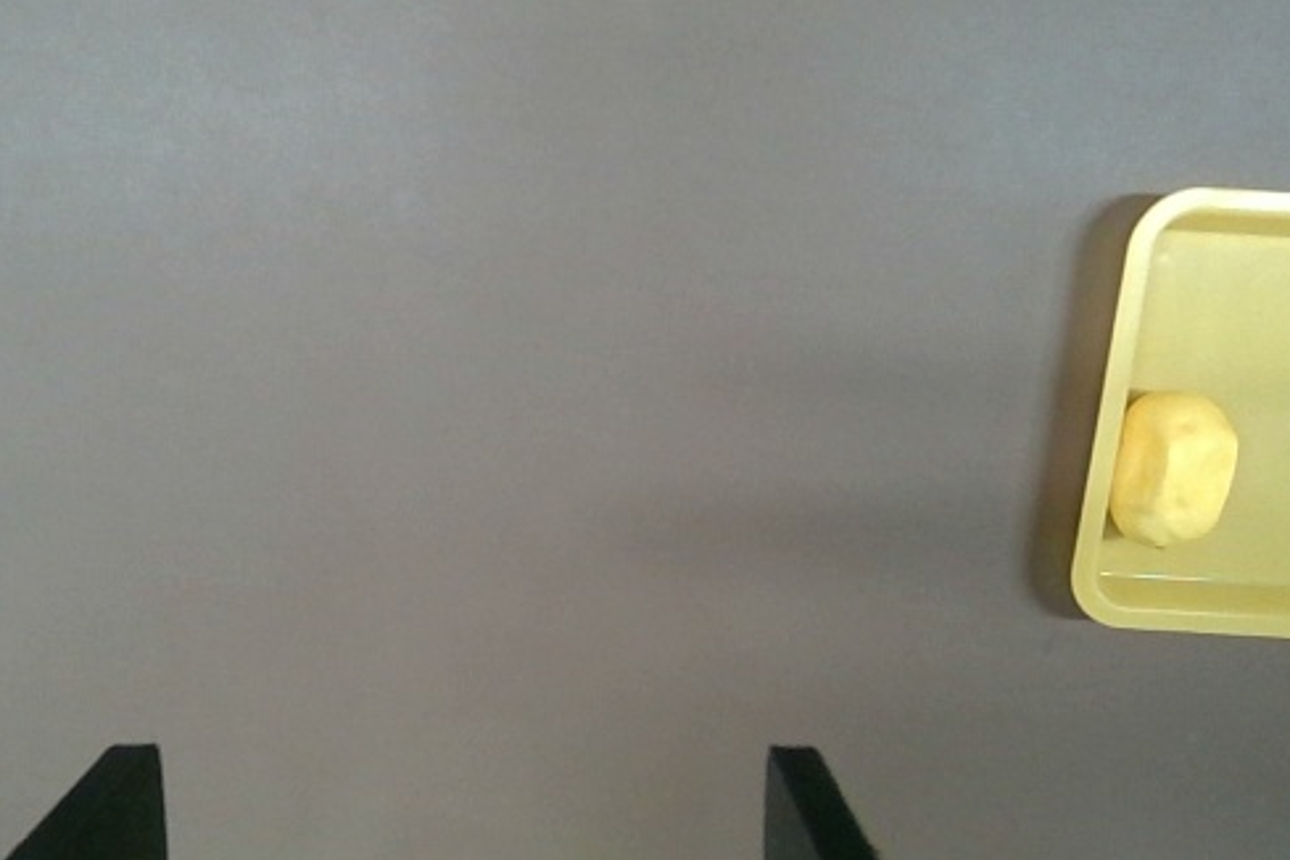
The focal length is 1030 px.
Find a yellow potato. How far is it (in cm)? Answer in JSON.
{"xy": [1175, 462], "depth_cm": 57.6}
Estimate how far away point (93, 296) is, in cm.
61.9
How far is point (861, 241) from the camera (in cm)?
59.7
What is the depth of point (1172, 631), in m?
0.637
